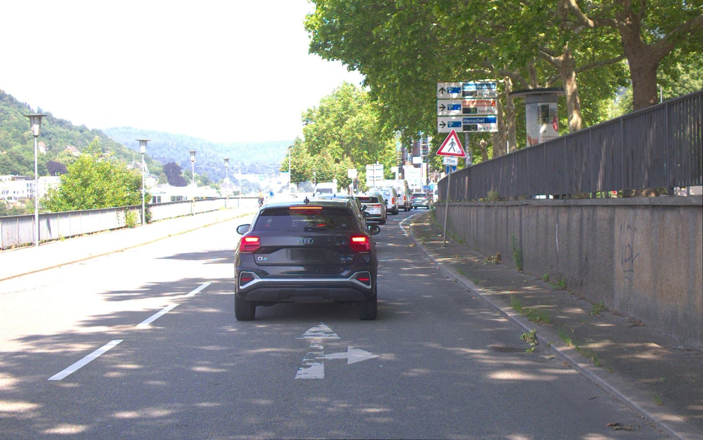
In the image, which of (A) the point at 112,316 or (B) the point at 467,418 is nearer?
(B) the point at 467,418

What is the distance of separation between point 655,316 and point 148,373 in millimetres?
5896

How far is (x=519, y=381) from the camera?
10.4m

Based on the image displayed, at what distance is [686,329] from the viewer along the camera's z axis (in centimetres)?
1247

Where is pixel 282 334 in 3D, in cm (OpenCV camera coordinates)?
(-74, 130, 1387)

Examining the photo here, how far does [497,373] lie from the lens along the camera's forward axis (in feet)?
36.2

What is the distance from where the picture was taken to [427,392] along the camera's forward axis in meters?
9.81

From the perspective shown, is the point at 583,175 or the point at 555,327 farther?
the point at 583,175

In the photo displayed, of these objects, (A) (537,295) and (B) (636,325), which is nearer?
(B) (636,325)

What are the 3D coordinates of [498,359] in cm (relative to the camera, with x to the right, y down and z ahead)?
(140, 134, 1178)

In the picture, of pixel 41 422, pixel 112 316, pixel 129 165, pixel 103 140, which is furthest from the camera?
pixel 129 165

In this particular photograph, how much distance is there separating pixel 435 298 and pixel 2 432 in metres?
11.1

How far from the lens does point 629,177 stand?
51.8ft

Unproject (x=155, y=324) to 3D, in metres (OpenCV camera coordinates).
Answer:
(-2.33, 1.29, 15.08)

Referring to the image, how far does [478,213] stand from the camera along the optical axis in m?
34.4

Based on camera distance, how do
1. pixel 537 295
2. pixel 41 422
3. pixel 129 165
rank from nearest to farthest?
pixel 41 422, pixel 537 295, pixel 129 165

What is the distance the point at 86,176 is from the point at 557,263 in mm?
39644

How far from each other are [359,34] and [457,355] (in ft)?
89.5

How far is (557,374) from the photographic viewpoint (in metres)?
10.8

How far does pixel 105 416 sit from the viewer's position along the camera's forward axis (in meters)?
8.72

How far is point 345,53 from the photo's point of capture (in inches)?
1517

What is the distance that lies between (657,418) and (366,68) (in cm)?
3923

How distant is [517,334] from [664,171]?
2.43 metres
